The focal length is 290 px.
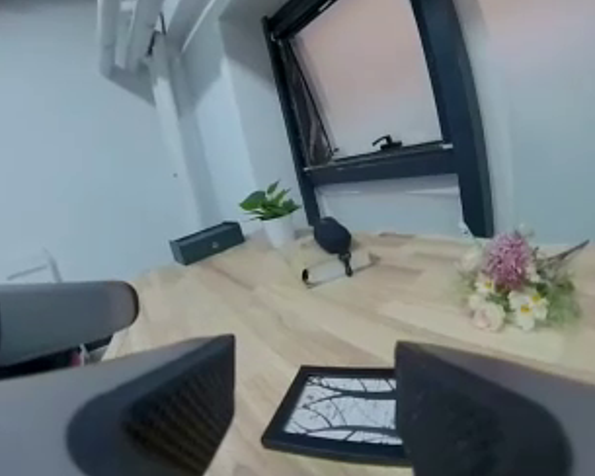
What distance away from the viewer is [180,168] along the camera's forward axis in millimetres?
1788

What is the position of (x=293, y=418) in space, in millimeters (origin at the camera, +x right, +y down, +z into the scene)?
(-6, 188, 287)

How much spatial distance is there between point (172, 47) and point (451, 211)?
197.0 centimetres

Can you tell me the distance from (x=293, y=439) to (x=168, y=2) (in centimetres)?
200.6

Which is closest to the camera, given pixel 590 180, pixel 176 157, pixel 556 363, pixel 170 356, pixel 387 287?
pixel 170 356

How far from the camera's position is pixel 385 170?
1.113m

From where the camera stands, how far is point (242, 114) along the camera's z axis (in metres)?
1.329

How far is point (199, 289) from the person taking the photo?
738 millimetres

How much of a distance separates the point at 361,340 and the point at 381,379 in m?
0.090

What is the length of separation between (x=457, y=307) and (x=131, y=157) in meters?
2.193

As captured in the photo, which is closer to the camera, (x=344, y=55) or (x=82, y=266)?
(x=344, y=55)

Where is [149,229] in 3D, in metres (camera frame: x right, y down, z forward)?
(-1.076, -0.048, 2.048)

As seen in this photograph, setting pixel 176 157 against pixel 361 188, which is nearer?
pixel 361 188

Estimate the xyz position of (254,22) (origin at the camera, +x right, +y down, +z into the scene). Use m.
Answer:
(-0.242, -1.104, 1.287)

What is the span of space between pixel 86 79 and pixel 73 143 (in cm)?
47.2

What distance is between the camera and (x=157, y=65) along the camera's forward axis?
62.68 inches

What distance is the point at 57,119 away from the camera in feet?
5.346

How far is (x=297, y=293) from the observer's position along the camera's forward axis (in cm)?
59.1

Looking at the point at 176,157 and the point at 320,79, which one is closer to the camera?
the point at 320,79

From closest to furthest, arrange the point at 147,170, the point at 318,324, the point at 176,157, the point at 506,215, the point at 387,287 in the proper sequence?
the point at 318,324 → the point at 387,287 → the point at 506,215 → the point at 176,157 → the point at 147,170

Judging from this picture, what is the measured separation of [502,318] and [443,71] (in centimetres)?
75.2

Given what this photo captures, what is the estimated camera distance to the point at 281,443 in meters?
0.258

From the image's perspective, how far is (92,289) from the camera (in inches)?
5.05
